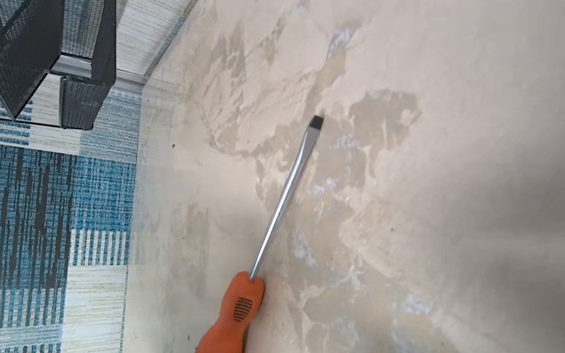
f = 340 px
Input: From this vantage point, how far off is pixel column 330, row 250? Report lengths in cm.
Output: Pixel column 330, row 250 sits about 16.3 centimetres away.
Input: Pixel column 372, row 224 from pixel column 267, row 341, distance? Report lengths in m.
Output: Close to 0.107 metres.
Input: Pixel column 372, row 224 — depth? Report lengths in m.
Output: Close to 0.142 metres.
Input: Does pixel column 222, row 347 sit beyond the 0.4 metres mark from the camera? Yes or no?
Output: no
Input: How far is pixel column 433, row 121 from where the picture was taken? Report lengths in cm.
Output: The depth is 12.5 centimetres.
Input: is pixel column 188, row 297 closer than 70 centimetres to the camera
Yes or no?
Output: yes
